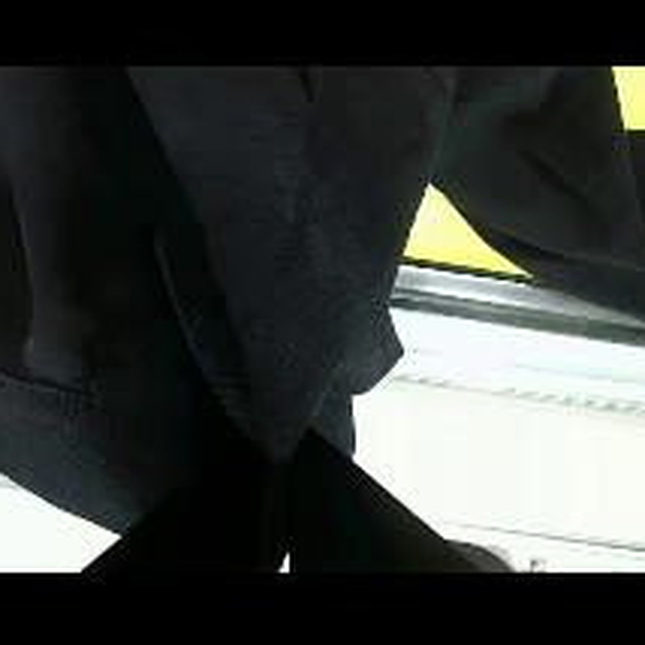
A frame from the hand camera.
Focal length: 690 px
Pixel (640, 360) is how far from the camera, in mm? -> 364 millimeters
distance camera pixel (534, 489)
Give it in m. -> 0.405 meters
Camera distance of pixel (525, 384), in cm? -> 37.3 centimeters
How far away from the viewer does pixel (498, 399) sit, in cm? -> 37.8 centimeters
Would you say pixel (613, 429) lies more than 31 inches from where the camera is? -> no
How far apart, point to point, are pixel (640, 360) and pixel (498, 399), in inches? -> 2.8 inches
